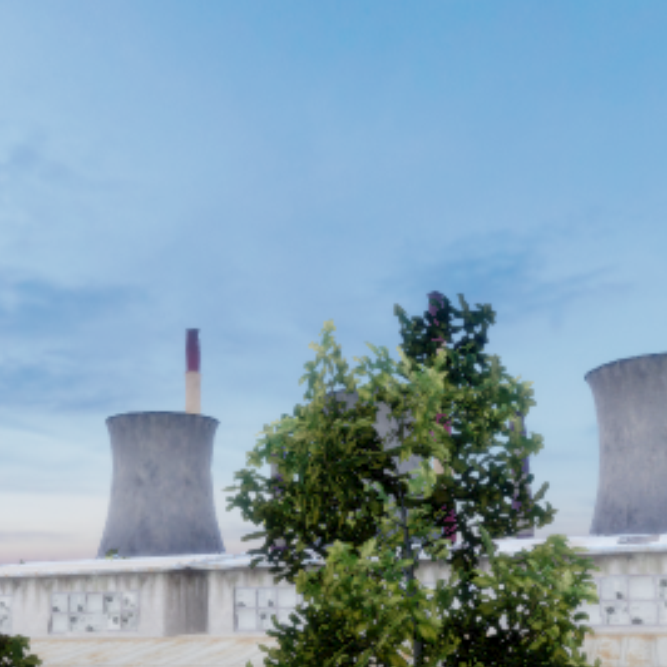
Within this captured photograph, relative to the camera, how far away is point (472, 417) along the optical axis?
26.9 feet

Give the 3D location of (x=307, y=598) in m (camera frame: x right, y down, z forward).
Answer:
(-0.26, 2.79, 7.82)

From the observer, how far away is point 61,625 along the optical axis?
179ft

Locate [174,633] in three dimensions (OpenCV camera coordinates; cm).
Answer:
(-811, 1578, 3926)

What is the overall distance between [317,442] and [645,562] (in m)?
28.2

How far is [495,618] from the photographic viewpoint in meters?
7.44

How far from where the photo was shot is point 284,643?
7.15 metres

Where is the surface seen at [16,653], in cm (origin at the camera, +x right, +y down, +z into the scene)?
(-428, 445, 1042)

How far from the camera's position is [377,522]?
356 inches

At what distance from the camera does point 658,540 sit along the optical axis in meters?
35.4

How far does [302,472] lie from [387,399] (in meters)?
1.33

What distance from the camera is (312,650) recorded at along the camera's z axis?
7.65 meters

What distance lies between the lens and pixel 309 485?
25.1 feet

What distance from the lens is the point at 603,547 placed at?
3195 cm

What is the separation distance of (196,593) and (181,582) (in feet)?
5.20

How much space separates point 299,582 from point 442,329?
304 cm
